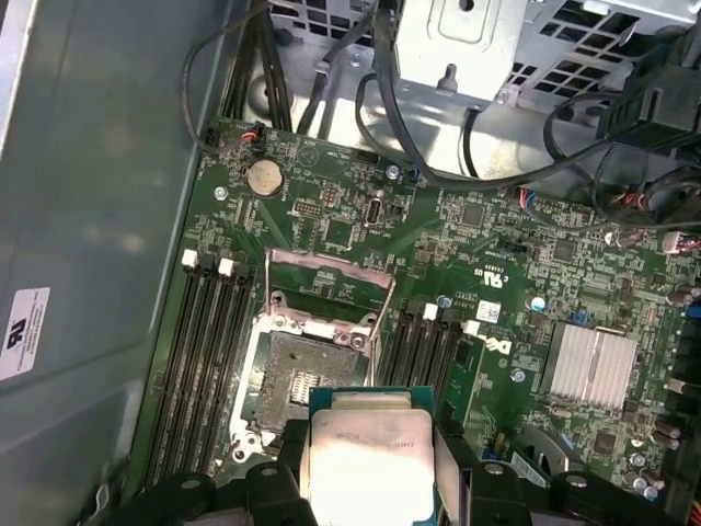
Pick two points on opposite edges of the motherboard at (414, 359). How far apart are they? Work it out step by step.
True size ≈ 30.5 cm
Edges: (166, 303), (667, 416)
Size in pixels = √((667 − 166)² + (416 − 303)²) = 514 px
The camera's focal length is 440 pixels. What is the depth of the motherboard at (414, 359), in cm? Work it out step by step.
Distance = focal length × true size ÷ size in pixels = 440 × 30.5 ÷ 514 = 26.1 cm
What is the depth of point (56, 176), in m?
0.137
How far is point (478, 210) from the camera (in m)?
0.256
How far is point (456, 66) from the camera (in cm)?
17.3
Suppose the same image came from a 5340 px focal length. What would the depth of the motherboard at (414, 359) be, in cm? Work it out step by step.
Distance = focal length × true size ÷ size in pixels = 5340 × 30.5 ÷ 514 = 316.9 cm
